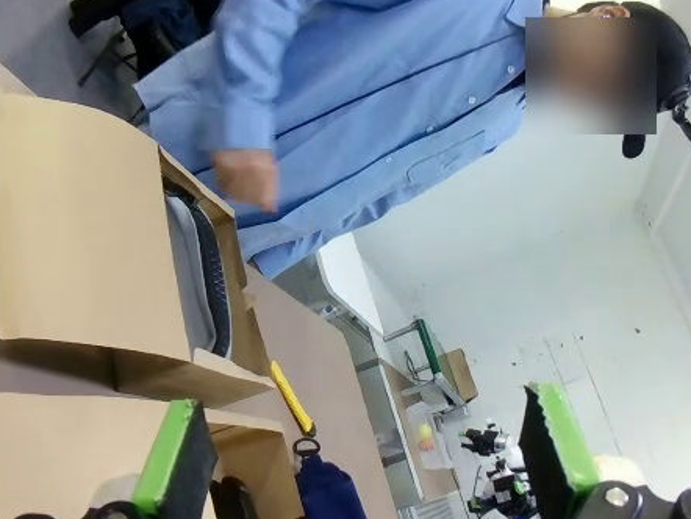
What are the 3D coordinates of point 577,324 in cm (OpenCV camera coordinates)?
(165.6, 46.9, 381.0)

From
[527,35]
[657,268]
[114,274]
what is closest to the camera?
[114,274]

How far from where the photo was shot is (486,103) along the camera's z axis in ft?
2.68

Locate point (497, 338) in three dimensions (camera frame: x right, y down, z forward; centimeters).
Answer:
(108.2, 56.5, 391.6)

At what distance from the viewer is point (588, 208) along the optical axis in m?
3.94

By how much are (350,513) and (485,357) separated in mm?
3302

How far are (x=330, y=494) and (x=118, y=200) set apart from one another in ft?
1.65

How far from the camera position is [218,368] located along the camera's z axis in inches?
19.91

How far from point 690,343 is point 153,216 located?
4.02m

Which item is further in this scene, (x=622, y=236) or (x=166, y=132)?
(x=622, y=236)

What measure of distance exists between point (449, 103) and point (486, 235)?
3.34 metres

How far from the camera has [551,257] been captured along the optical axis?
160.94 inches

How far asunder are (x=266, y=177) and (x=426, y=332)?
1772 millimetres

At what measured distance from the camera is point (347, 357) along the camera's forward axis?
1.30 metres

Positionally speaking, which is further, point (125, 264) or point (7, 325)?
point (125, 264)

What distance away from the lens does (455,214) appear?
379.1cm

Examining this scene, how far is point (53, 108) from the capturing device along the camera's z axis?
0.44 metres

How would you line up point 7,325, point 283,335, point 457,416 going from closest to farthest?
point 7,325 < point 283,335 < point 457,416

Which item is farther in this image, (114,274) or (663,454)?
(663,454)

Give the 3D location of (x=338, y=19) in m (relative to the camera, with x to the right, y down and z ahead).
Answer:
(-0.011, -0.323, 0.719)

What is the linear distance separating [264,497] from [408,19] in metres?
0.61

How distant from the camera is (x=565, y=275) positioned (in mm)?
3993

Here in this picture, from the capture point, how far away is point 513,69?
78.3 centimetres
